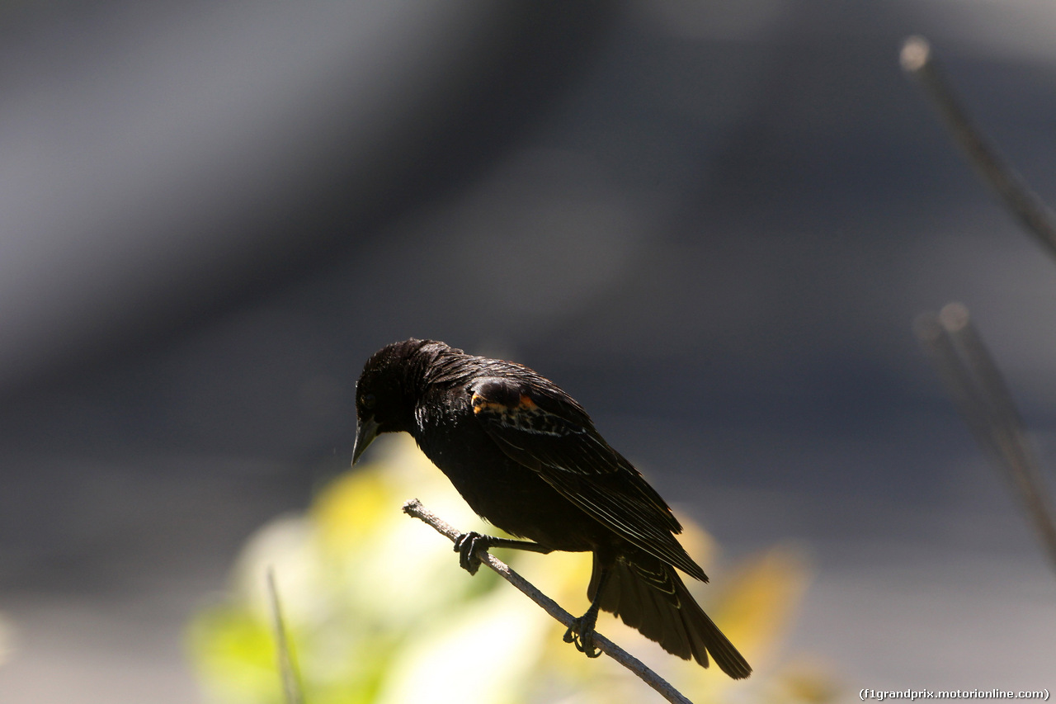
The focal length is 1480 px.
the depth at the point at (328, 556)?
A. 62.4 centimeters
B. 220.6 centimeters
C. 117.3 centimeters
A
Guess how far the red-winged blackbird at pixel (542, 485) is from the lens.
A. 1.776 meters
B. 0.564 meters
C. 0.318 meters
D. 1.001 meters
B
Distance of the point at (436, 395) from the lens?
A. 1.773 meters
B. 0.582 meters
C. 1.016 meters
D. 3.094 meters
B
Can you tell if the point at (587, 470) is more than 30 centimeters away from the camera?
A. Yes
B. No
A
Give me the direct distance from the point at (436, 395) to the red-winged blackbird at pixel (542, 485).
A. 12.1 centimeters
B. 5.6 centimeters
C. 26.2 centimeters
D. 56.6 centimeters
B
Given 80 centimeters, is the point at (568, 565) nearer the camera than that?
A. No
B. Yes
B
